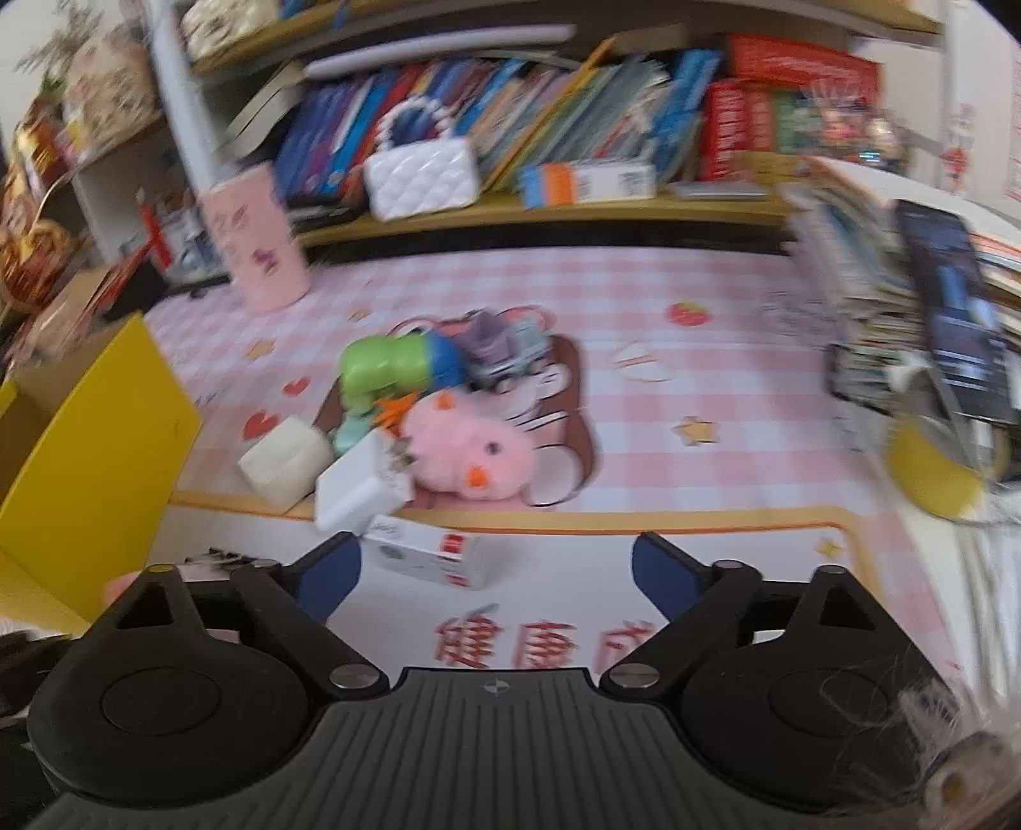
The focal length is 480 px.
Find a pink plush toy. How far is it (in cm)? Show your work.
Pixel: (466, 453)
Edge pixels: (406, 416), (520, 489)
Apparent span = √((520 − 406)² + (489 − 416)²) = 135 px
Real span ≈ 7.3 cm
Depth = focal length × real span / apparent span = 480 × 7.3 / 135 = 26.0 cm
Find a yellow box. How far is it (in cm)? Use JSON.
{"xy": [97, 428], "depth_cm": 24.2}
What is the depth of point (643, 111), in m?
0.448
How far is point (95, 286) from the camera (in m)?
0.585
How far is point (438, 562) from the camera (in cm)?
21.8
